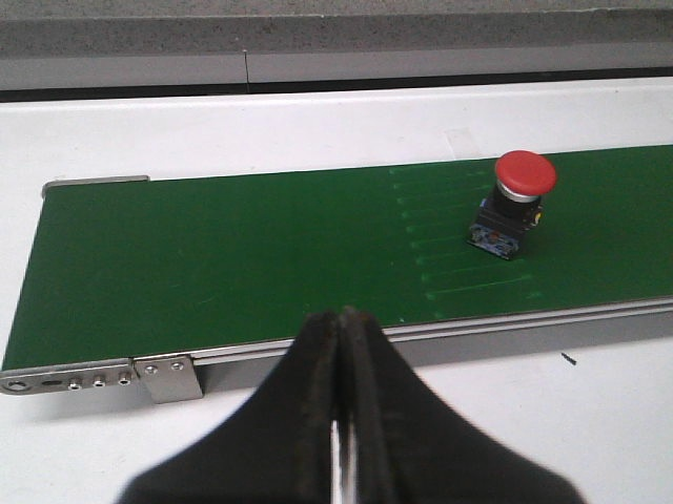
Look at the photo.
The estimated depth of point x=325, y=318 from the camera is 10.9 cm.
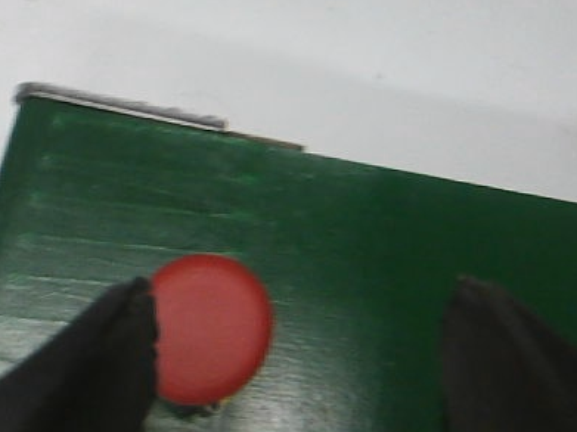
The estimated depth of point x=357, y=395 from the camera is 26.8 cm.
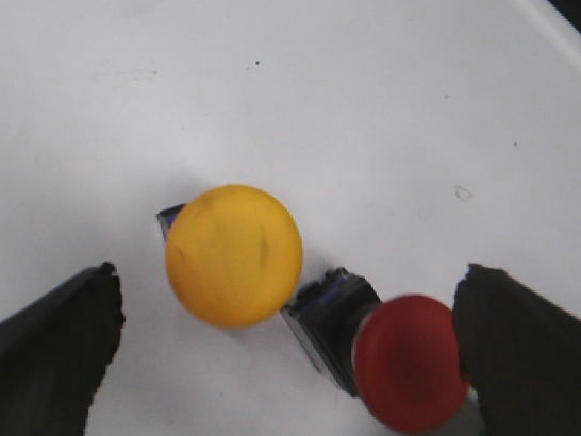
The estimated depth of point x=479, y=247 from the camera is 25.8 cm.
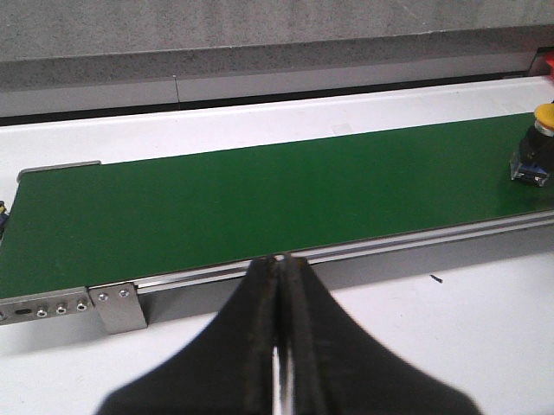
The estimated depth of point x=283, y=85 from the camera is 65.5 cm.
